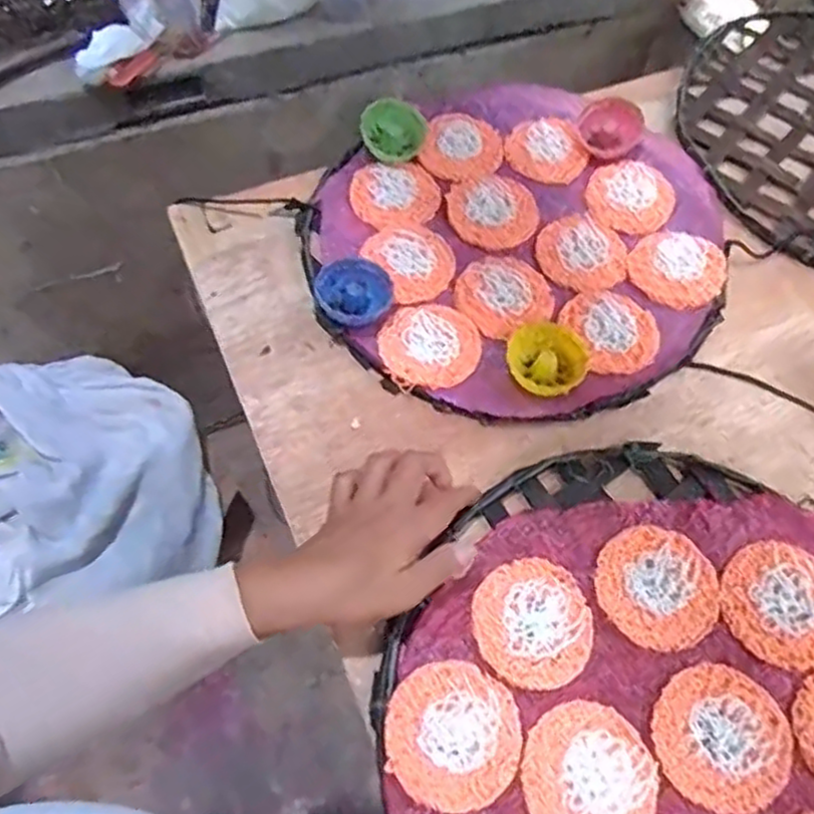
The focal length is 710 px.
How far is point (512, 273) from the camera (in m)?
0.62
